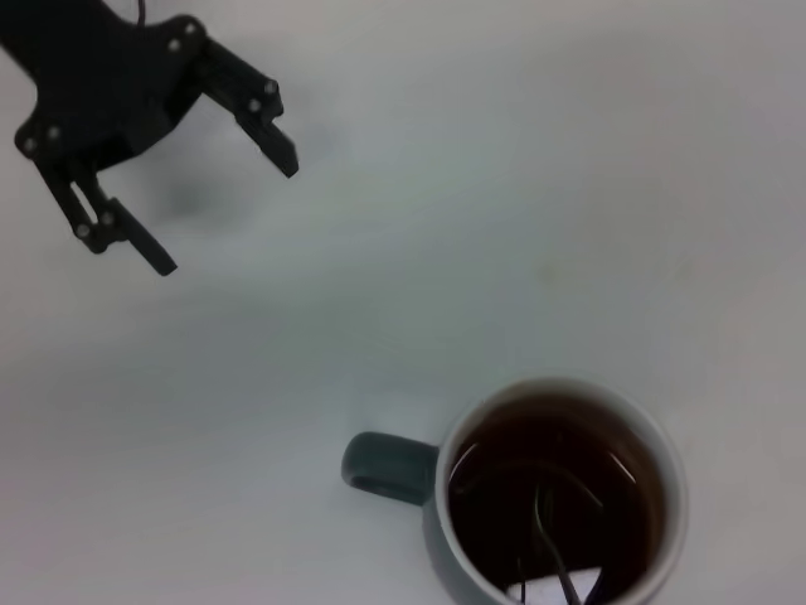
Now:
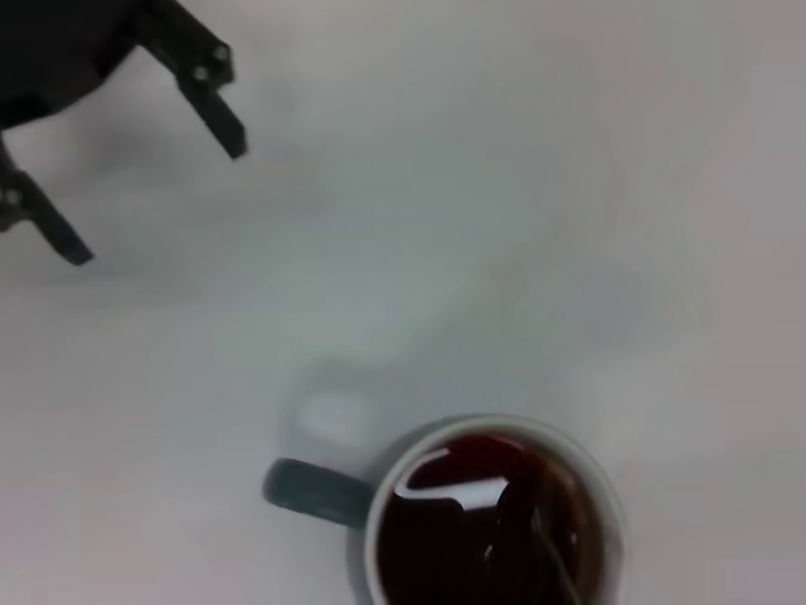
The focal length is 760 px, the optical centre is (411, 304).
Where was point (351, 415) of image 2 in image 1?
[413, 407]
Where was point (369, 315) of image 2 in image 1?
[422, 316]
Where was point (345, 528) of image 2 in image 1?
[415, 508]
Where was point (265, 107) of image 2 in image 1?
[314, 146]
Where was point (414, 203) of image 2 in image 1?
[455, 213]
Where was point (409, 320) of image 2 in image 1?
[460, 317]
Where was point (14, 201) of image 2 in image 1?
[108, 221]
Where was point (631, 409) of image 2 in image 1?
[682, 380]
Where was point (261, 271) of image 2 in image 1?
[320, 286]
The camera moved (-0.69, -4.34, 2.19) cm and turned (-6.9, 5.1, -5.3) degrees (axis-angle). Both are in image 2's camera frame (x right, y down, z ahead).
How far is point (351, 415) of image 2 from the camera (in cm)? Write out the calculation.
Same point in image 1: (413, 407)
Lens distortion: small
Corrected for the turn = (413, 407) rotated by (6.9, -5.1, 5.3) degrees = (340, 312)
Parallax in y = 312 − 415 = -103 px
Pixels from centre = 312 − 304 = 8 px
Depth = (focal length × move down − pixels from centre × move ahead) ÷ parallax = (760 × (-4.34) − 8 × 2.19) ÷ (-103) = (-3298.4 − 17.52) ÷ (-103) = -3315.92 ÷ (-103) = 32.2 cm
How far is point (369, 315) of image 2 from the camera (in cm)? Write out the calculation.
Same point in image 1: (422, 316)
Lens distortion: small
Corrected for the turn = (422, 316) rotated by (6.9, -5.1, 5.3) degrees = (357, 222)
Parallax in y = 222 − 315 = -93 px
Pixels from centre = 222 − 304 = -82 px
Depth = (focal length × move down − pixels from centre × move ahead) ÷ parallax = (760 × (-4.34) − (-82) × 2.19) ÷ (-93) = (-3298.4 − (-179.58)) ÷ (-93) = -3118.82 ÷ (-93) = 33.5 cm
